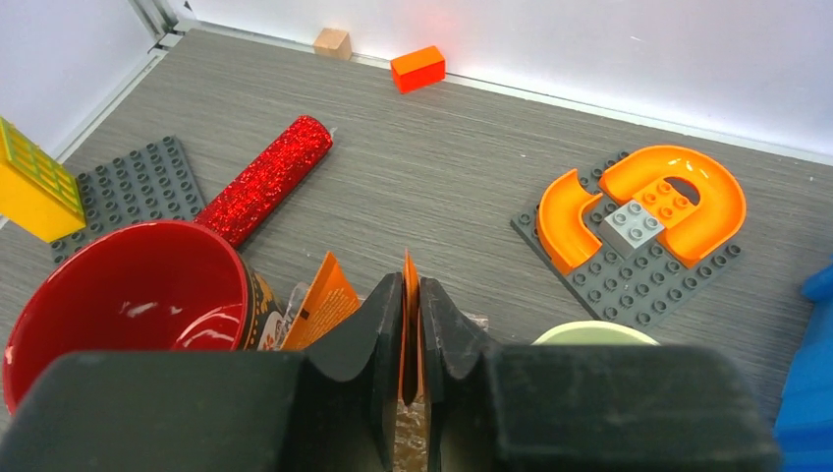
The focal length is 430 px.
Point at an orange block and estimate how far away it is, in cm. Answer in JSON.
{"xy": [417, 69], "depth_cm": 41.9}
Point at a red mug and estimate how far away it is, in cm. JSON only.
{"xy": [157, 289], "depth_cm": 24.2}
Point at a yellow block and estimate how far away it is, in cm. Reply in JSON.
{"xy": [38, 187], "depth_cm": 31.9}
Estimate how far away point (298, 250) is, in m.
0.35
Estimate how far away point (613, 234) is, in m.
0.32
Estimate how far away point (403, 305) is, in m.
0.13
